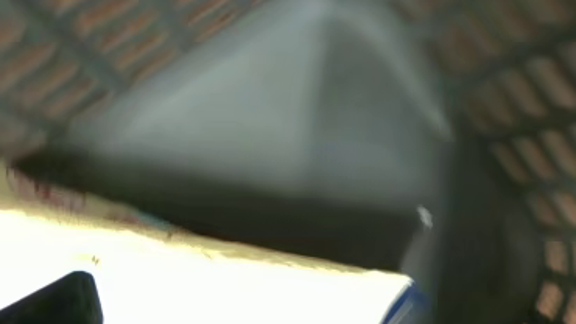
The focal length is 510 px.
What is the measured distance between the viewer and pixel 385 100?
285 mm

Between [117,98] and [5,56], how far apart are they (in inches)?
3.49

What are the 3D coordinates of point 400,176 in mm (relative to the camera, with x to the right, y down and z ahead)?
(65, 8, 285)

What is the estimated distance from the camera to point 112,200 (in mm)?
274

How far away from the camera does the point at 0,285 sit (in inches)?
9.01

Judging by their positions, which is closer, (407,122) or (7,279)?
(7,279)

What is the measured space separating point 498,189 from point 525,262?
45mm

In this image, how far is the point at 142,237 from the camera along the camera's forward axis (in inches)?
8.99

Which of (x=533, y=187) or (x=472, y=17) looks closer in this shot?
(x=472, y=17)

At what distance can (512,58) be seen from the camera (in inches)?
8.46

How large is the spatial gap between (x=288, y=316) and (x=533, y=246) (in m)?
0.150

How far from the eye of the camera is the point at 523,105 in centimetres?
22.9

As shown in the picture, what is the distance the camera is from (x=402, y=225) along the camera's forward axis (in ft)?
0.934

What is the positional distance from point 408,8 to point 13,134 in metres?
0.194

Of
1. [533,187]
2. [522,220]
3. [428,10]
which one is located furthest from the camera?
[522,220]

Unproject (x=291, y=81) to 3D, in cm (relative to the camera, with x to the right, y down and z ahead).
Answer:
(0.3, -4.5, 28.2)

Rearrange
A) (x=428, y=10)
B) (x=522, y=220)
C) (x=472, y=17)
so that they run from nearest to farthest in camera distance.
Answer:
(x=472, y=17) < (x=428, y=10) < (x=522, y=220)

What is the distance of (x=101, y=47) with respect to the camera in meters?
0.204

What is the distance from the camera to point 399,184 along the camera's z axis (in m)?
0.285

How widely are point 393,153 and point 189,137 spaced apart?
11.3 centimetres

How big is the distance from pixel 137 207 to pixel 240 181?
54 millimetres

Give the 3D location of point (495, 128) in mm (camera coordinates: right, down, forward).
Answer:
(111, -18, 259)
